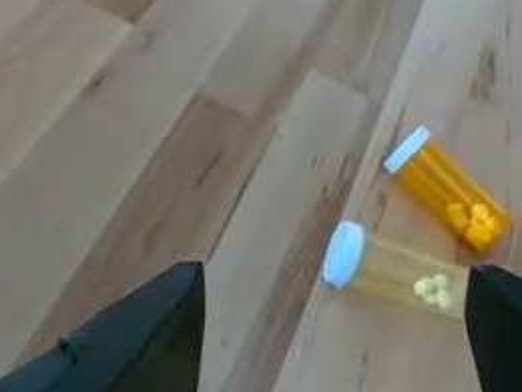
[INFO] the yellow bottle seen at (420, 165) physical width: 0.023 m
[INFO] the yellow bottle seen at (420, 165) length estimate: 0.064 m
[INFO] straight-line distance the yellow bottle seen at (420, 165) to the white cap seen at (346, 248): 0.068 m
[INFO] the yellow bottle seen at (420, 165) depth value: 0.308 m
